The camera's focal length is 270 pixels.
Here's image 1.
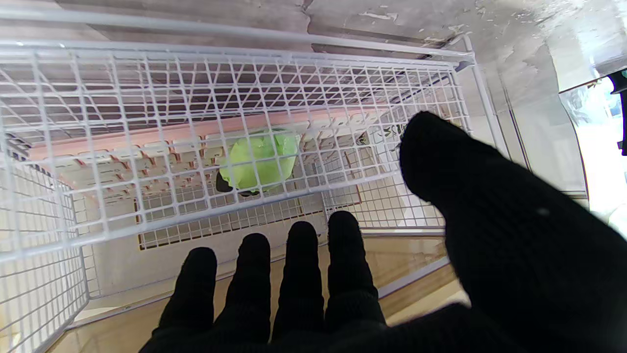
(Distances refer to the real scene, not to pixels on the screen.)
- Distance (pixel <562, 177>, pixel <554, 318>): 87.6 cm
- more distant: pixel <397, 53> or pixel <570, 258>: pixel <397, 53>
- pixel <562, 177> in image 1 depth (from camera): 66.6 cm
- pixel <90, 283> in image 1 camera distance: 30.6 cm
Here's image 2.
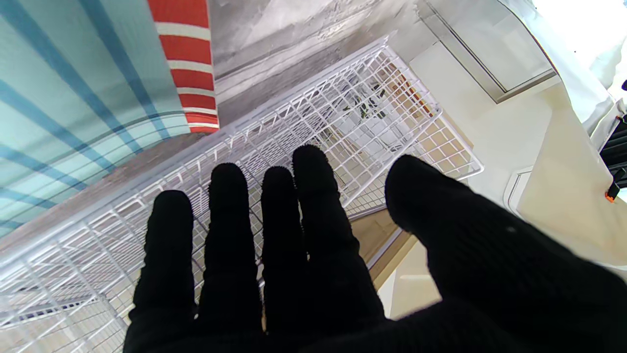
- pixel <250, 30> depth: 13.9 cm
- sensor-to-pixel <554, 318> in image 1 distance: 4.3 cm
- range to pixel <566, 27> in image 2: 181.7 cm
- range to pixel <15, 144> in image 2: 10.1 cm
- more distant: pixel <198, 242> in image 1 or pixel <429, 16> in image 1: pixel <198, 242> in image 1
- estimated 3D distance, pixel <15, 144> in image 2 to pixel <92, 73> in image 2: 4.1 cm
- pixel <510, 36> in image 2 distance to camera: 69.4 cm
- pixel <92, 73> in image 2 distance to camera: 9.9 cm
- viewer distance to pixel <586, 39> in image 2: 180.5 cm
